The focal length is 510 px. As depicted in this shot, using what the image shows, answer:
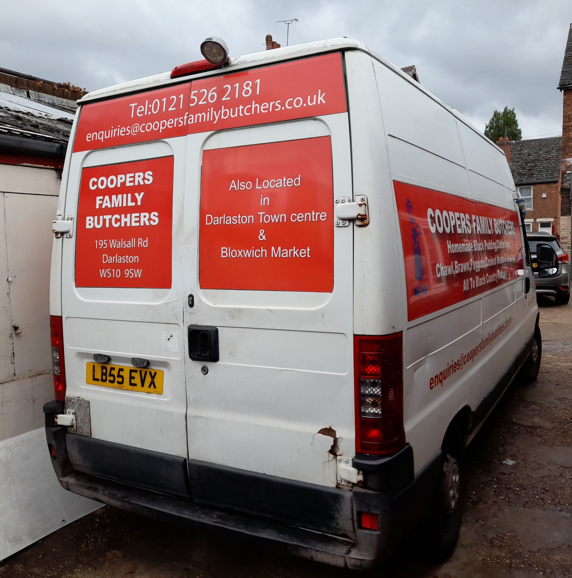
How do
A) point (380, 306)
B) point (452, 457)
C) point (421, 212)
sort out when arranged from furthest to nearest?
point (452, 457) → point (421, 212) → point (380, 306)

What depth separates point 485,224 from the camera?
379cm

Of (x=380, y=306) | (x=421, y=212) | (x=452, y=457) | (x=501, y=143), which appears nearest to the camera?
(x=380, y=306)

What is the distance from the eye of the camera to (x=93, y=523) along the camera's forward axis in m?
3.46

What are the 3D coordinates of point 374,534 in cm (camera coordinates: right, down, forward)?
(38, 105, 219)

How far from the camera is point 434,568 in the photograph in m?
2.91

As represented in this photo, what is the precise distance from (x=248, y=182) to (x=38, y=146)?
1970 mm

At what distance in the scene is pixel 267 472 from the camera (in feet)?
7.96

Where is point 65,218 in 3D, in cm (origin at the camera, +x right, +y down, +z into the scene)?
(-128, -41, 297)

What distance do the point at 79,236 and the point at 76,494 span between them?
1.68m

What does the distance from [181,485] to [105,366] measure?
78 cm

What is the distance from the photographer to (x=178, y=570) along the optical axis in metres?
2.94

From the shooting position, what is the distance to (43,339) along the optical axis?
3.70 metres

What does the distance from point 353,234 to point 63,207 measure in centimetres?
179

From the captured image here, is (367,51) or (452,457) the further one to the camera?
(452,457)

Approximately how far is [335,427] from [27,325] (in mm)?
2444

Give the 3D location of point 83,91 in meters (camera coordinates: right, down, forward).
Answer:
(-3.17, -3.09, 8.05)

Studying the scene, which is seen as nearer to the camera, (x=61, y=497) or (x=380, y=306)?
(x=380, y=306)

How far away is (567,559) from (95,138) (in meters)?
3.63

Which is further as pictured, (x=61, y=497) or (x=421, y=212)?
(x=61, y=497)

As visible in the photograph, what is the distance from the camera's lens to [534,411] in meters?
5.43

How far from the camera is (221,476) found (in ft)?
8.22

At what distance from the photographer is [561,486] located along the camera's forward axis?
151 inches
